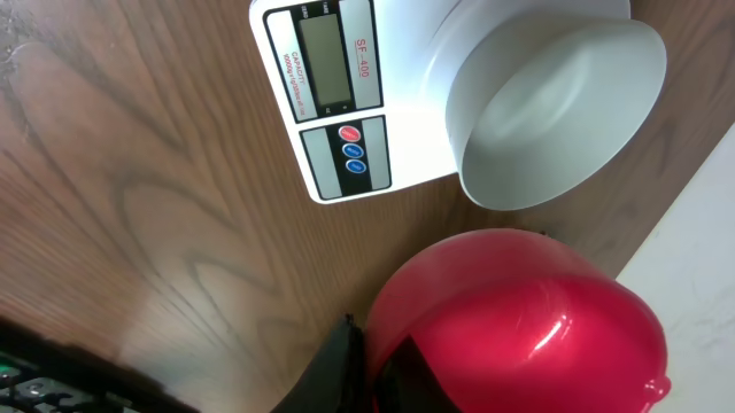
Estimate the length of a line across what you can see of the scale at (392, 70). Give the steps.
Real size ≈ 21.1 cm
Edges: (278, 104), (652, 104)
Size in pixels = 652 - 278 = 374 px
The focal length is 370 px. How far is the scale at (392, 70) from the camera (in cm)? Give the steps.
Depth = focal length · real size / size in pixels = 370 · 21.1 / 374 = 20.9 cm
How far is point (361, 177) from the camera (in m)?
0.27
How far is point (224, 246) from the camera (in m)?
0.31
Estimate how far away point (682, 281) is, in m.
0.53
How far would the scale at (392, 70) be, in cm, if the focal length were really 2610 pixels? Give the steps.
Depth = focal length · real size / size in pixels = 2610 · 21.1 / 374 = 147.2 cm
